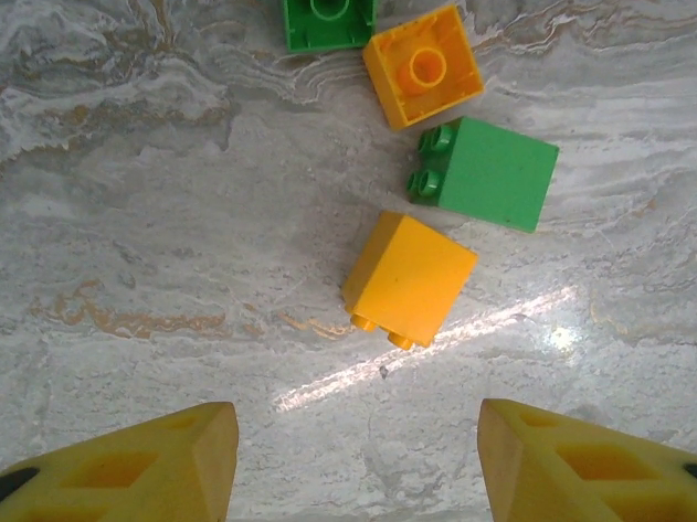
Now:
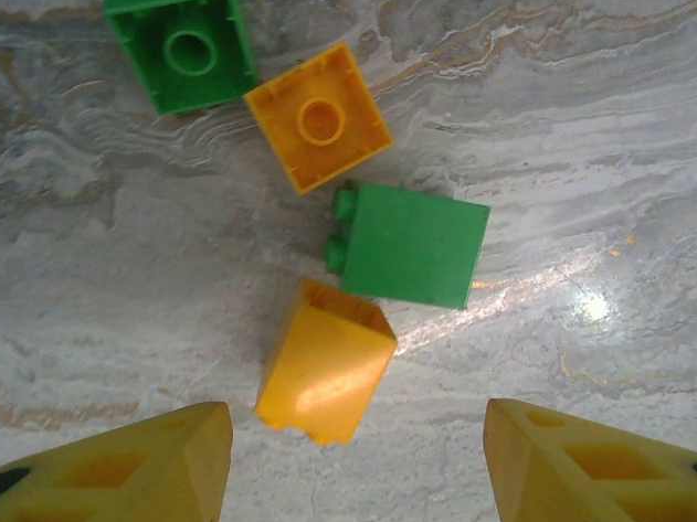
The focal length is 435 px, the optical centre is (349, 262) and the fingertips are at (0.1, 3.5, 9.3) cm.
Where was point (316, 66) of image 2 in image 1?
[429, 22]
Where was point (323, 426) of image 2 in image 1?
[409, 329]
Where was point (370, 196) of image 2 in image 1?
[468, 129]
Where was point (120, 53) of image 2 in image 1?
out of view
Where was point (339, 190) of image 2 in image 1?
[430, 131]
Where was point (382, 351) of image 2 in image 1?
[466, 264]
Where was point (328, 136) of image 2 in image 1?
[432, 80]
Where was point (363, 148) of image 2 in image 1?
[459, 93]
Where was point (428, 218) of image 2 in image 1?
[511, 150]
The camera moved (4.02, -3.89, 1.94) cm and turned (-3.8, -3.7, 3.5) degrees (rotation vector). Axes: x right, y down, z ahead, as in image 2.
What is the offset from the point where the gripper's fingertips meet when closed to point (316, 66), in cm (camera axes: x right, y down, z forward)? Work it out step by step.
In image 1: (429, 22)
Lens distortion: small
Corrected for the turn = (429, 22) rotated by (3.8, 3.7, -3.5) degrees = (446, -26)
Shift in x = 446 - 316 = 130 px
Pixels from centre = 446 - 349 = 97 px
Depth = (focal length * move right - pixels from centre * move ahead) / shift = (435 * 4.02 - 97 * 1.94) / 130 = (1748.7 - 188.18) / 130 = 1560.52 / 130 = 12.0 cm
Right of the camera = (x - centre x) * depth / focal length = (316 - 349) * 12.0 / 435 = -0.9 cm
Down from the camera = (y - centre y) * depth / focal length = (66 - 262) * 12.0 / 435 = -5.4 cm
From the fingertips = (right, down, depth) - fingertips = (-0.9, -5.4, 12.0) - (0.1, 3.5, 9.3) = (-1.0, -8.9, 2.7) cm
Would the fingertips close on that exact spot? no
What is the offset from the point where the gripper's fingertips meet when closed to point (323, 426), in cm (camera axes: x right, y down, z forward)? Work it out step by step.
In image 1: (409, 329)
Lens distortion: small
Corrected for the turn = (409, 329) rotated by (3.8, 3.7, -3.5) degrees = (440, 296)
Shift in y = 296 - 426 = -130 px
Pixels from centre = 296 - 262 = 34 px
Depth = (focal length * move down - pixels from centre * move ahead) / shift = (435 * (-3.89) - 34 * 1.94) / (-130) = (-1692.15 - 65.96) / (-130) = -1758.11 / (-130) = 13.5 cm
Right of the camera = (x - centre x) * depth / focal length = (323 - 349) * 13.5 / 435 = -0.8 cm
Down from the camera = (y - centre y) * depth / focal length = (426 - 262) * 13.5 / 435 = 5.1 cm
From the fingertips = (right, down, depth) - fingertips = (-0.8, 5.1, 13.5) - (0.1, 3.5, 9.3) = (-0.9, 1.6, 4.2) cm
Would the fingertips close on that exact spot? no
